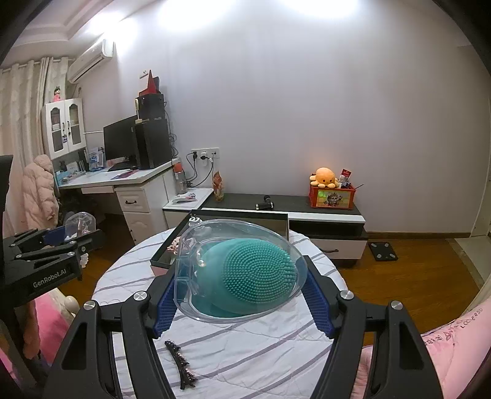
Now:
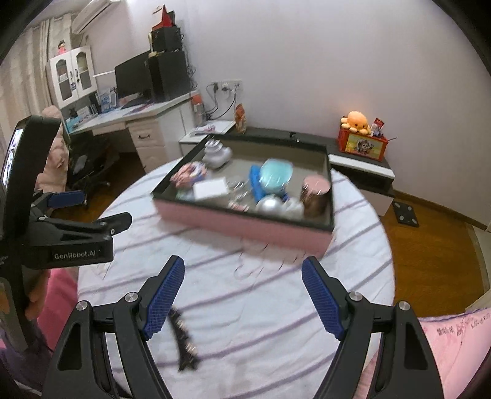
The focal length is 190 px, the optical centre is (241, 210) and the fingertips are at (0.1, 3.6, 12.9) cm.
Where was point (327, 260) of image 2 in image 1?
[288, 304]
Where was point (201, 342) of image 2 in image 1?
[196, 367]
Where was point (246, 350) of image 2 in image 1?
[231, 370]
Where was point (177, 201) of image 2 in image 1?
[171, 268]
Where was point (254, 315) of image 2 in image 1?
[235, 345]
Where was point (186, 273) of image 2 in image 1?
[181, 319]
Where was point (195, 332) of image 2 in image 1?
[191, 360]
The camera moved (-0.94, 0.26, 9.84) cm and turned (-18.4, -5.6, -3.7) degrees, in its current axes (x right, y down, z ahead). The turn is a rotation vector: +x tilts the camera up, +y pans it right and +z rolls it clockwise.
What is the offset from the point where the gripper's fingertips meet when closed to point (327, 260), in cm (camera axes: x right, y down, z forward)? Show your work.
Same point in image 1: (288, 304)
Lens distortion: too large to triangulate
Depth by eye: about 23.8 cm
Right of the camera: about 11.9 cm
Down from the camera: about 7.0 cm
From the fingertips = (right, down, depth) - fingertips = (11.9, 7.0, 23.8) - (0.1, 3.6, 12.9) = (11.8, 3.4, 10.9) cm
Would the fingertips close on that exact spot? no
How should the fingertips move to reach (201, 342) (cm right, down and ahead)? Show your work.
Same point in image 1: (196, 367)
Lens distortion: too large to triangulate
Depth by eye: about 17.3 cm
Right of the camera: about -4.6 cm
Down from the camera: about 15.0 cm
From the fingertips = (right, down, depth) - fingertips = (-4.6, 15.0, 17.3) - (0.1, 3.6, 12.9) = (-4.7, 11.4, 4.4) cm
Would the fingertips close on that exact spot? no
